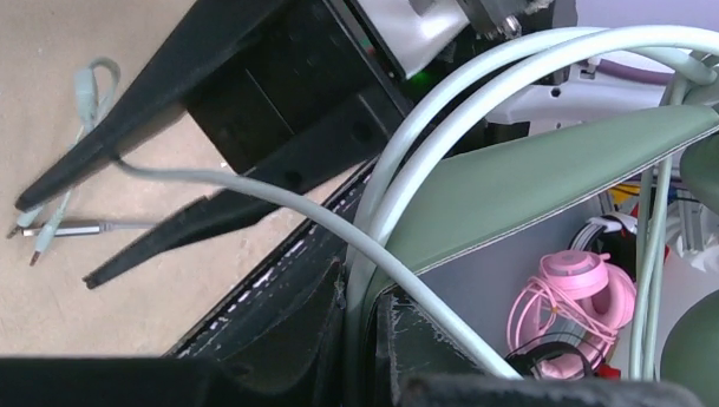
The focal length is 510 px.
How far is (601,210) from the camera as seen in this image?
2.866 feet

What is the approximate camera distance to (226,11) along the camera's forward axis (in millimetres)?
168

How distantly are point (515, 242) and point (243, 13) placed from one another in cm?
65.4

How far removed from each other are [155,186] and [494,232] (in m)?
0.357

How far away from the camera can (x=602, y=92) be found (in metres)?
0.286

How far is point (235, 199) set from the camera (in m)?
0.188

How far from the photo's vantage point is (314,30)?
6.78 inches

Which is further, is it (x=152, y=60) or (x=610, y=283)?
(x=610, y=283)

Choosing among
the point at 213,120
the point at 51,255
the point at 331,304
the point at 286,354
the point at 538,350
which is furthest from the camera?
the point at 538,350

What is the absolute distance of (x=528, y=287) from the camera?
755 mm

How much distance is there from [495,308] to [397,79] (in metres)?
0.618

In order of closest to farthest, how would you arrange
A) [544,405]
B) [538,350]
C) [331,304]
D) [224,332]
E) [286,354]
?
[544,405] < [286,354] < [331,304] < [224,332] < [538,350]

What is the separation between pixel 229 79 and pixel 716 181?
0.587ft

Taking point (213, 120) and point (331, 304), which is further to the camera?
point (213, 120)

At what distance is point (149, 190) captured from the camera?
415 millimetres

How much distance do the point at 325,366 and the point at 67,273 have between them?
36.0 cm

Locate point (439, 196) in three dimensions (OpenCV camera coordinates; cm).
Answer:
(2.0, -0.2, 12.7)

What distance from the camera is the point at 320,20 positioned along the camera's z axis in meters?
0.169

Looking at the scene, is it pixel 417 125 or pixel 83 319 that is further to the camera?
pixel 83 319

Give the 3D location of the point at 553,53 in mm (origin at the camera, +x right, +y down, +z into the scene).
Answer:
(48, -37, 122)

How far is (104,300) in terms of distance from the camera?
15.95 inches

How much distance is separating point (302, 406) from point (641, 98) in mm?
284

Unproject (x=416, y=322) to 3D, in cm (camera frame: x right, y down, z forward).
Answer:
(1.2, 2.4, 10.3)
